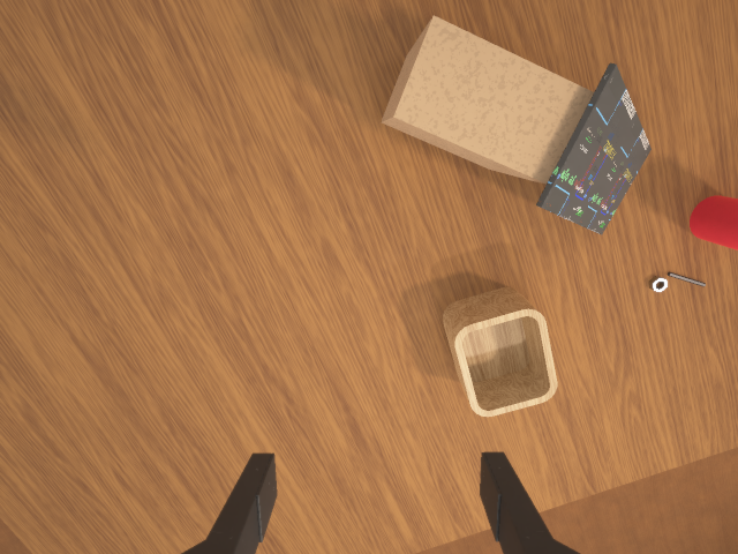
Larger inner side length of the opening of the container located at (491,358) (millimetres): 83
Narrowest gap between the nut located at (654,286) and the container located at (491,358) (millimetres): 120
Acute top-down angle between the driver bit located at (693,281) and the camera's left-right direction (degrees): 17
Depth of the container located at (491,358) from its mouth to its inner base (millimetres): 47
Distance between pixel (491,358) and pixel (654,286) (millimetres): 166
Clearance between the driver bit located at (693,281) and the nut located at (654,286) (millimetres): 5
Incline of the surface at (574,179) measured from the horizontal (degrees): 46
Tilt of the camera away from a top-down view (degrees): 19
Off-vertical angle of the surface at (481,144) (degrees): 90
